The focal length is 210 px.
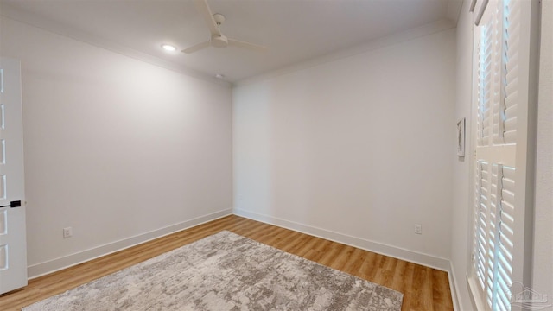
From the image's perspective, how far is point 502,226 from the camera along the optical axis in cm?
85

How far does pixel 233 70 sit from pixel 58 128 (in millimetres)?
2510

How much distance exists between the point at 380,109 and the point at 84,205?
3952 mm

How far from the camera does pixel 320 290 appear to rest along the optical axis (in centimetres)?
207

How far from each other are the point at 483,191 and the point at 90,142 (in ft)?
12.5

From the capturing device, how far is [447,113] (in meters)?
2.37

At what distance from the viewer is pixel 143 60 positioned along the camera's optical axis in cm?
313

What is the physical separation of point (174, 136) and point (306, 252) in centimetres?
276

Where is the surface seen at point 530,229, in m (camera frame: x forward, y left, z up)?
(0.59, -0.70, -0.20)

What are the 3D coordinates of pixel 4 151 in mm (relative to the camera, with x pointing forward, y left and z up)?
(2016, 2571, 37)

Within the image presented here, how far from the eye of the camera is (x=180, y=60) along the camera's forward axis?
133 inches

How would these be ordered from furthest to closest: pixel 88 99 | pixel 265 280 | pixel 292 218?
pixel 292 218 > pixel 88 99 > pixel 265 280

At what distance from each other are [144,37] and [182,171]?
6.69 ft

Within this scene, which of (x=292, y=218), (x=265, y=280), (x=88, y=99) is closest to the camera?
(x=265, y=280)

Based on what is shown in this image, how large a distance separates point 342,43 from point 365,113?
98cm

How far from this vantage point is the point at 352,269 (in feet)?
8.03

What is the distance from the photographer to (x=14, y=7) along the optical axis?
2.11 metres

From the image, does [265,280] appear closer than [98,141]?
Yes

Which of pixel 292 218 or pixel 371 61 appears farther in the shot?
pixel 292 218

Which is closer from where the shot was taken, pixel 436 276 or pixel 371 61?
pixel 436 276

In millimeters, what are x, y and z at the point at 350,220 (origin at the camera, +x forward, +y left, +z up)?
(3086, -1070, -945)

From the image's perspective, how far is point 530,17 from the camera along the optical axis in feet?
1.94

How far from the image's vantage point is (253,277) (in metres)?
2.28
